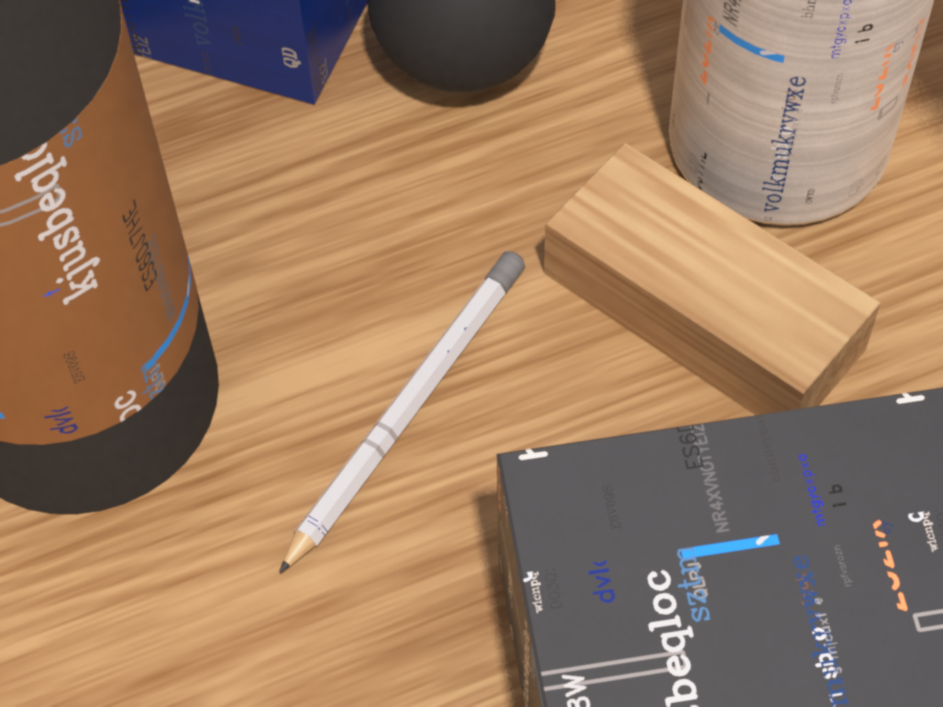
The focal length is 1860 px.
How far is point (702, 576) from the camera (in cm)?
41.9
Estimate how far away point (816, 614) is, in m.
0.41
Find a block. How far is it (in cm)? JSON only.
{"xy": [707, 286], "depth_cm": 50.3}
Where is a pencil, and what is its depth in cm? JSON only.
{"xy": [403, 408], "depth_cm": 50.7}
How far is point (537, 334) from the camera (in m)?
0.53
